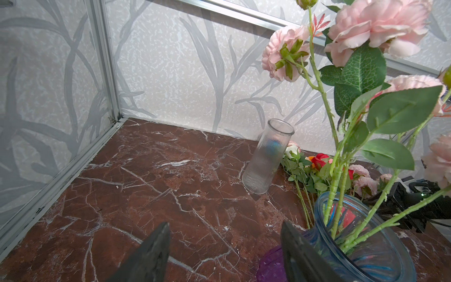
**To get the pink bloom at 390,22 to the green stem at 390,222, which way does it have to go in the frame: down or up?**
down

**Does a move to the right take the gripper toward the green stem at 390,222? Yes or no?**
yes

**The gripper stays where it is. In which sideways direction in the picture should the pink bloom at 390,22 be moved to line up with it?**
left

